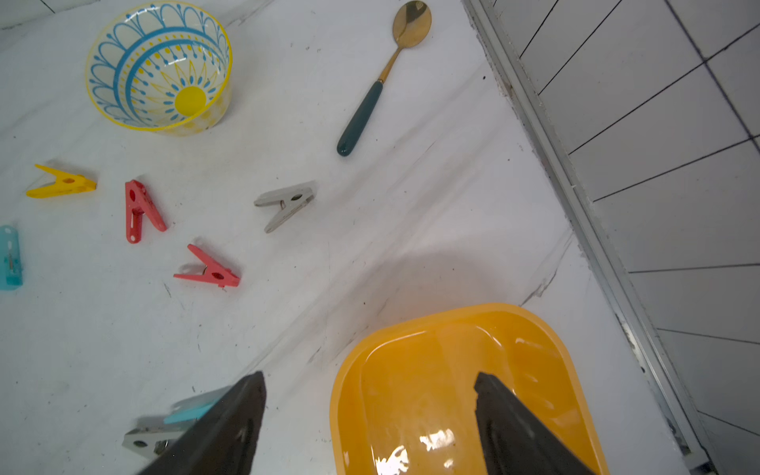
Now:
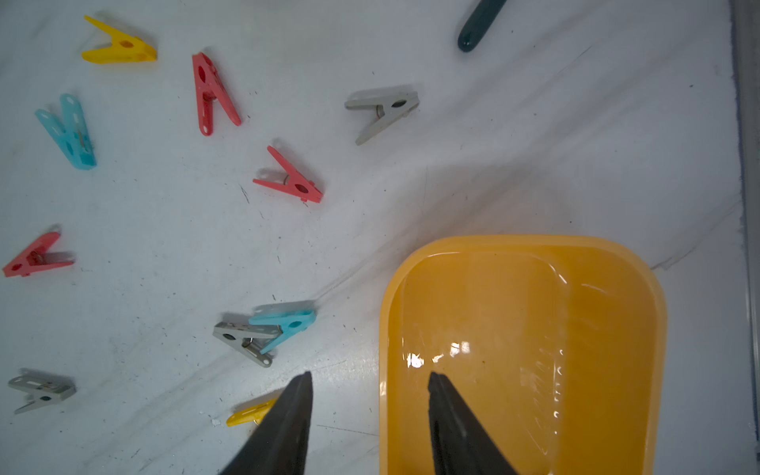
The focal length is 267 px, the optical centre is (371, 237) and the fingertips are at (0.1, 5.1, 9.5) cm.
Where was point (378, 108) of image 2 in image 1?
[282, 203]
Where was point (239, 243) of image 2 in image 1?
[159, 337]
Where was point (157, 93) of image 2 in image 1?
[92, 214]
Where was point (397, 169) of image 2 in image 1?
[304, 247]
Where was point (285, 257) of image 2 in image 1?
[205, 345]
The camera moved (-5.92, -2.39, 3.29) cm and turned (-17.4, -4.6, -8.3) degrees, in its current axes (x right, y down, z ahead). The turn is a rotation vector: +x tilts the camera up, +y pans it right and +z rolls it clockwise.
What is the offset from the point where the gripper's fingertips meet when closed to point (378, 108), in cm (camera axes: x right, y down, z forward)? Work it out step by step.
Match in image 1: (282, 203)
Lens distortion: small
With the camera's turn undone = (282, 203) rotated by (17.4, 4.6, 8.3) degrees = (310, 104)
Shift in x = 310 − 378 = -68 px
Pixels from centre = 310 − 371 = -61 px
Depth = (focal length × move right − pixels from centre × move ahead) ÷ shift = (267 × (-5.92) − (-61) × 3.29) ÷ (-68) = (-1580.64 − (-200.69)) ÷ (-68) = -1379.95 ÷ (-68) = 20.3 cm
Right of the camera ≈ 0.5 cm
Down from the camera ≈ -9.2 cm
From the fingertips = (right, down, depth) − fingertips = (0.5, -9.2, 20.3) − (0.1, 5.1, 9.5) = (0.4, -14.3, 10.8) cm
Would the fingertips close on that exact spot? no
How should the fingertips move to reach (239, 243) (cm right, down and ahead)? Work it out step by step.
Match in image 1: (159, 337)
Lens distortion: small
With the camera's turn undone = (159, 337) rotated by (17.4, 4.6, 8.3) degrees = (195, 222)
Shift in x = 195 − 239 = -44 px
Pixels from centre = 195 − 371 = -176 px
Depth = (focal length × move right − pixels from centre × move ahead) ÷ shift = (267 × (-5.92) − (-176) × 3.29) ÷ (-44) = (-1580.64 − (-579.04)) ÷ (-44) = -1001.6 ÷ (-44) = 22.8 cm
Right of the camera = (x − centre x) × depth ÷ focal length = (239 − 371) × 22.8 ÷ 267 = -11.3 cm
Down from the camera = (y − centre y) × depth ÷ focal length = (243 − 237) × 22.8 ÷ 267 = 0.5 cm
From the fingertips = (right, down, depth) − fingertips = (-11.3, 0.5, 22.8) − (0.1, 5.1, 9.5) = (-11.4, -4.6, 13.3) cm
Would the fingertips close on that exact spot? no
